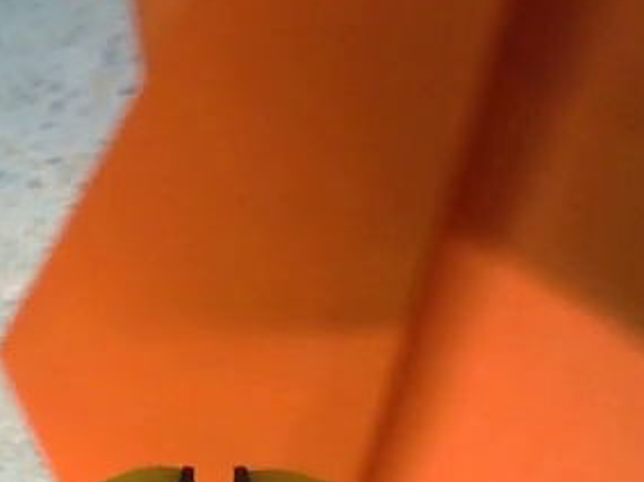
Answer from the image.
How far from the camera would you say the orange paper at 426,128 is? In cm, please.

around 11.2 cm

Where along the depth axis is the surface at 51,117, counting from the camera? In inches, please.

around 6.4 in

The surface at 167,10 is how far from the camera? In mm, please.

around 136 mm

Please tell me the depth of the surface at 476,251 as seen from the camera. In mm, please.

around 120 mm

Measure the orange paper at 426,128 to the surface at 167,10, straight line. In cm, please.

around 4.9 cm

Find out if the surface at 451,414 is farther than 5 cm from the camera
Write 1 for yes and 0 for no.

1

